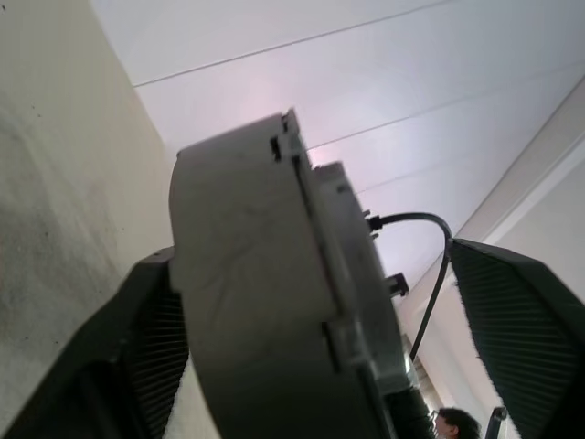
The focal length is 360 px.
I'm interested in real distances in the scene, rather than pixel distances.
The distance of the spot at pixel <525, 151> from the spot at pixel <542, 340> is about 1.308 m.
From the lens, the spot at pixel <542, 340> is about 0.068 m away.
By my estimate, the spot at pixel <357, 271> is 0.073 m from the camera.
